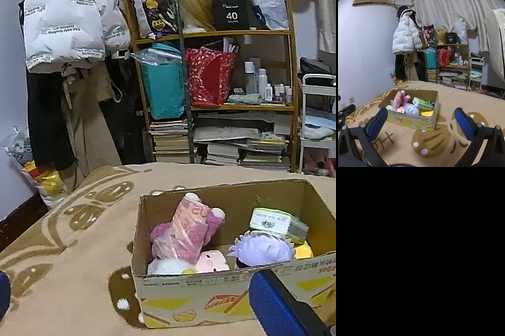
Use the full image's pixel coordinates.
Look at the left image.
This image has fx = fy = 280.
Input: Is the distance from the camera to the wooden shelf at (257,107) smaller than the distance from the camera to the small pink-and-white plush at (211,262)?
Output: Nope
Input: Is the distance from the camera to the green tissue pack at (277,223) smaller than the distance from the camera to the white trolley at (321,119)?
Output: Yep
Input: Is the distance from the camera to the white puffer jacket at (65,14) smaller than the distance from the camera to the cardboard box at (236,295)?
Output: Nope
